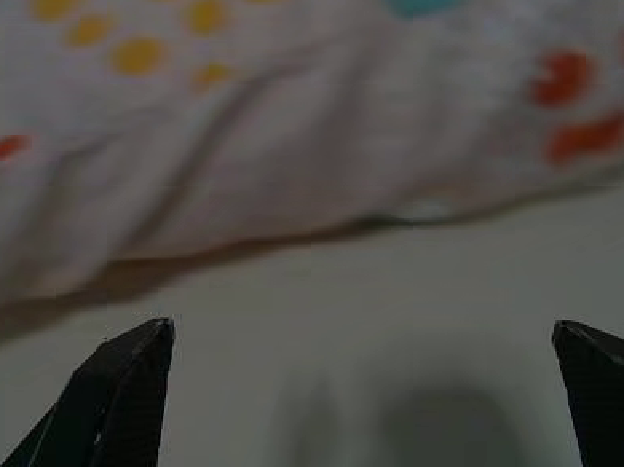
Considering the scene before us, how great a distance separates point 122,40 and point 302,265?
0.13 metres

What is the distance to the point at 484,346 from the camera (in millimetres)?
275

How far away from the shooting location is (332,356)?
0.927ft

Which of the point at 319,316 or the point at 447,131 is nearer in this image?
the point at 447,131

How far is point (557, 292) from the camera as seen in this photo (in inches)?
11.03

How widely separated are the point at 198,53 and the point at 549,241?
0.17 metres

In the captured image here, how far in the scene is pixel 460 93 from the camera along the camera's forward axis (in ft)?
0.79

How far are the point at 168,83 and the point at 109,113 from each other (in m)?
0.02

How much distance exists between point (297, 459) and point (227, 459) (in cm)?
3.0

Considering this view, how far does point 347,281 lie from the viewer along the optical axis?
0.969 feet

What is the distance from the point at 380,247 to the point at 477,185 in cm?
5.5

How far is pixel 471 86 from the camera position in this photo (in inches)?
9.43

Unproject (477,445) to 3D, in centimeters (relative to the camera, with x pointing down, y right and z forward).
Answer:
(8.5, 6.7, 26.0)

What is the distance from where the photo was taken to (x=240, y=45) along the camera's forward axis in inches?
8.93

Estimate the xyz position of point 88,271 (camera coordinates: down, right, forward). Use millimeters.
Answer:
(15, -90, 263)

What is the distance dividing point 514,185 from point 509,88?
0.156 ft

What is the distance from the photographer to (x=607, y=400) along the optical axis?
9.4cm

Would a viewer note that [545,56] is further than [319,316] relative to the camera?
No

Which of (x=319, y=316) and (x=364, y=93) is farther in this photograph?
(x=319, y=316)

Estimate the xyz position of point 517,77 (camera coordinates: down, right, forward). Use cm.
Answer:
(-5.7, 7.5, 24.0)

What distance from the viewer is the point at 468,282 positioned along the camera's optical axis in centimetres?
28.7
